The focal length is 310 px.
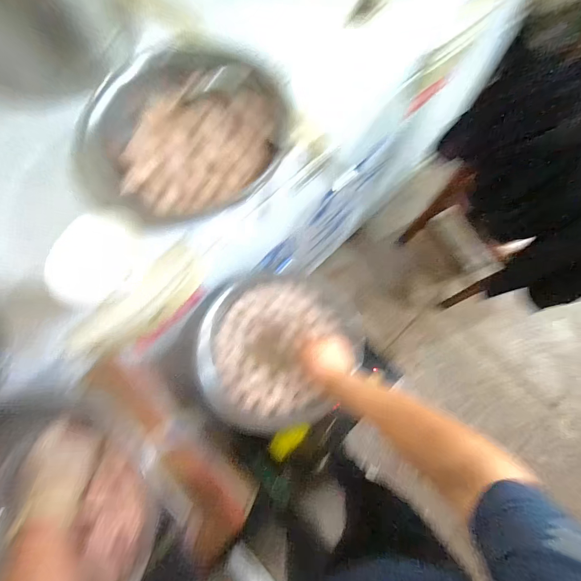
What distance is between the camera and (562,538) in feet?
0.781

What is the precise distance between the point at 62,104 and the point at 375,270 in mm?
1228

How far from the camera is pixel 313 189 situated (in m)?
0.756

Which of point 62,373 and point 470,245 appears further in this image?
point 470,245

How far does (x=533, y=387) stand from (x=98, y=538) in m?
1.591

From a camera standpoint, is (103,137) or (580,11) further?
(580,11)

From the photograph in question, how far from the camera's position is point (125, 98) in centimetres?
51.1

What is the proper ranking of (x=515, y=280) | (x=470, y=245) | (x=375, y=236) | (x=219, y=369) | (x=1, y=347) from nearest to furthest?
(x=1, y=347) → (x=219, y=369) → (x=515, y=280) → (x=470, y=245) → (x=375, y=236)

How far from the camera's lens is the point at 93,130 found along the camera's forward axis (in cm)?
49.6

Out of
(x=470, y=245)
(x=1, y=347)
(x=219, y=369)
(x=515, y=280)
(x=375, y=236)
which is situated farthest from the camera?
(x=375, y=236)

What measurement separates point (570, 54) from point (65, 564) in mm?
2591

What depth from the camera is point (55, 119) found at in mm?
742

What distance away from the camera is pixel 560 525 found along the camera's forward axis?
0.806 feet

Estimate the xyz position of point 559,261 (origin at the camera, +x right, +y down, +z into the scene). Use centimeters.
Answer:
(65.5, -7.0, 76.1)

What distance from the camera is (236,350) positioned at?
2.212 ft

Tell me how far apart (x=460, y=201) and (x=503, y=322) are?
0.564 m

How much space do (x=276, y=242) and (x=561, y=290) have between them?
71.4 cm

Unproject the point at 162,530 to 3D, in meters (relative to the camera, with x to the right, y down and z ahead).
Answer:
(-0.181, 0.338, 0.441)

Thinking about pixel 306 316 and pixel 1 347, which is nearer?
pixel 1 347

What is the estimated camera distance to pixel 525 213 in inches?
43.70

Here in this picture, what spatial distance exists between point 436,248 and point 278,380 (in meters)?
1.012

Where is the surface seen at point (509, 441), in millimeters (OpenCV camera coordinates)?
(888, 612, 1270)

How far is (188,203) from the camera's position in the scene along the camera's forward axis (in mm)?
509
